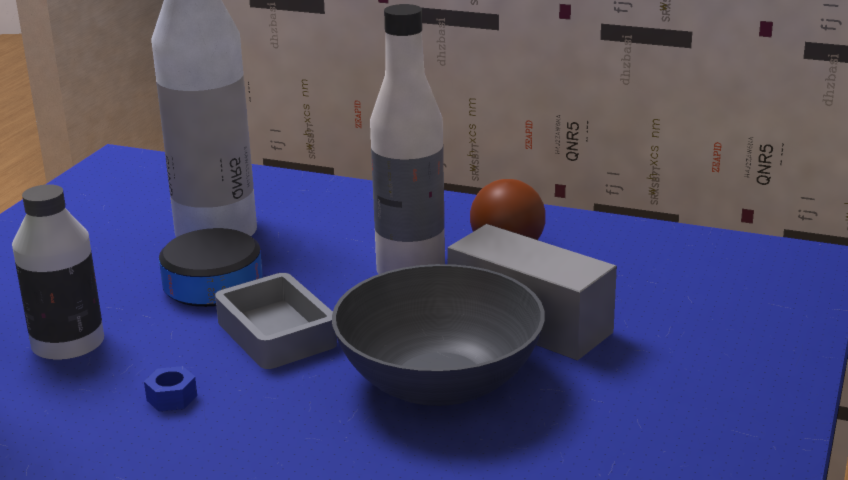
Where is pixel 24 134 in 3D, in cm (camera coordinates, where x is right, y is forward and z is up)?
(-115.1, 374.5, 30.4)

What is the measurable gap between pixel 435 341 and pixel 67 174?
517 mm

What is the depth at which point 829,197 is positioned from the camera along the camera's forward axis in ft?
4.66

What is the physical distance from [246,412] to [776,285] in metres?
0.46

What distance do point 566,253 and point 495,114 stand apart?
53.3 centimetres

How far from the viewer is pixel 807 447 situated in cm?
88.5

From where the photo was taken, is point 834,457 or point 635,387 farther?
point 834,457

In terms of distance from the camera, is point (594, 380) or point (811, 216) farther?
point (811, 216)

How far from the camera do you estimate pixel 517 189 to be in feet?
3.67

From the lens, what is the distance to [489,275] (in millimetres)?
1002

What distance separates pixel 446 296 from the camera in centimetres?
101.6

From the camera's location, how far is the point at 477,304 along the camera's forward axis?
100.9 cm

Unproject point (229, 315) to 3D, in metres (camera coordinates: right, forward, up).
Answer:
(-0.153, 1.023, -0.059)

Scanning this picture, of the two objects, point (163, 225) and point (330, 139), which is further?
point (330, 139)

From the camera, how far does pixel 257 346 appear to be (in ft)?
3.23

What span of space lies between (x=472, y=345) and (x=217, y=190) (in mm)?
296

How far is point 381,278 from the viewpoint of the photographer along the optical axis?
100.1 cm
